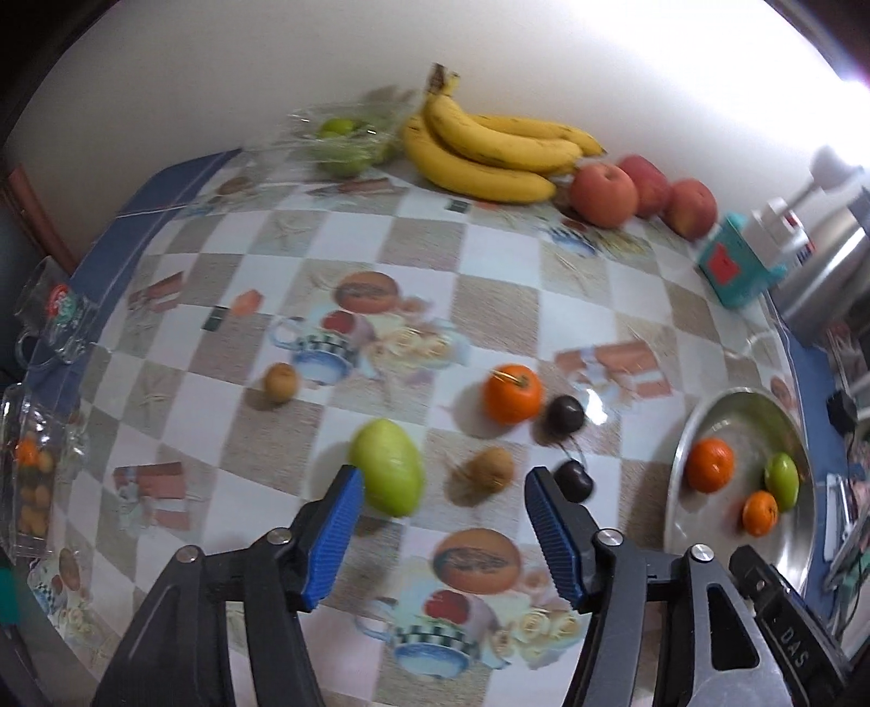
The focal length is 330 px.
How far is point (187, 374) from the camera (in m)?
0.21
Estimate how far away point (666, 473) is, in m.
0.19
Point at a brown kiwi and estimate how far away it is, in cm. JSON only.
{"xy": [483, 469], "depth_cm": 17.2}
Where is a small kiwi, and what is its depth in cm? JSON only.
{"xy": [280, 382], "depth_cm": 18.8}
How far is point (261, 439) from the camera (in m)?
0.19
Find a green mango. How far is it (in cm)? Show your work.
Position in the image: (387, 473)
Edge pixels: (368, 422), (410, 515)
Size in the image = sqrt((410 - 368)**2 + (515 - 422)**2) = 102 px
Actual size ~ 5.2 cm
Distance = focal length * actual size / size in the image = 330 * 5.2 / 102 = 16.8 cm
